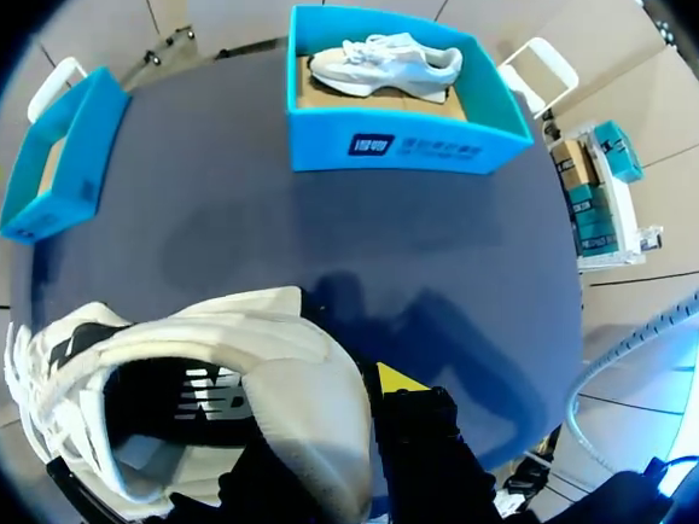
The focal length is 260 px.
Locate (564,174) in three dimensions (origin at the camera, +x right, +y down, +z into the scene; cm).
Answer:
(125.1, -53.4, 102.8)

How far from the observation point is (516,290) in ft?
1.355

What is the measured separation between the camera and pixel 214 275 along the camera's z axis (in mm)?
328

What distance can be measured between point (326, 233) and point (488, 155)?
0.973 ft

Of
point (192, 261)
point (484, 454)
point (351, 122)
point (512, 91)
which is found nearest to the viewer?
point (351, 122)

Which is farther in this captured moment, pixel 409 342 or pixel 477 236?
pixel 477 236

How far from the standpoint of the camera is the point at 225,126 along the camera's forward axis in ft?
1.175

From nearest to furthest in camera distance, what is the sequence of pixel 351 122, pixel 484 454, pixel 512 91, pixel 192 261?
pixel 351 122 → pixel 192 261 → pixel 484 454 → pixel 512 91

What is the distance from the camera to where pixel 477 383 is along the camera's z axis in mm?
374

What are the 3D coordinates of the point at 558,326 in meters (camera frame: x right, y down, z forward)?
(0.483, 0.145, 0.428)

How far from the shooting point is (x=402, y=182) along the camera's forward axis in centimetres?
39.7

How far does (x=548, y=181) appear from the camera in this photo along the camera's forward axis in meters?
0.481

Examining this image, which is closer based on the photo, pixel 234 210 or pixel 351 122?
pixel 351 122

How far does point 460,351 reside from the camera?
376 millimetres

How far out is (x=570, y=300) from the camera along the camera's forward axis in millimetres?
447

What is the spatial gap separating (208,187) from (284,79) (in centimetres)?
26.0

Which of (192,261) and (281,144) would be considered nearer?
(192,261)

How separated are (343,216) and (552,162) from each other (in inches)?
24.52

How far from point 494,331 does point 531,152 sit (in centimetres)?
46.5

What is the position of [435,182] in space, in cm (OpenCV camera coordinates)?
(14.7, -13.8, 40.8)

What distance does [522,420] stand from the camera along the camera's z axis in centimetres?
38.2

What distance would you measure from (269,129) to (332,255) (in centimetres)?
23.9

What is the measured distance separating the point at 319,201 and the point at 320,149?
0.268ft
